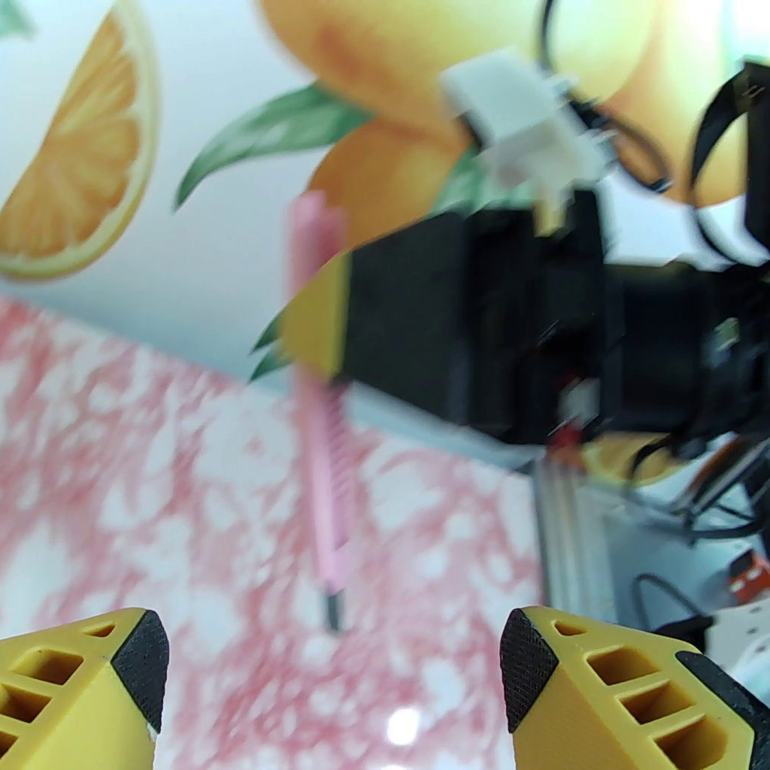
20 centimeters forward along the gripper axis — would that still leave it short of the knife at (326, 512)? No
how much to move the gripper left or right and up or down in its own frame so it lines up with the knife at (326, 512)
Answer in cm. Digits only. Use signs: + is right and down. [+0.6, +2.8]
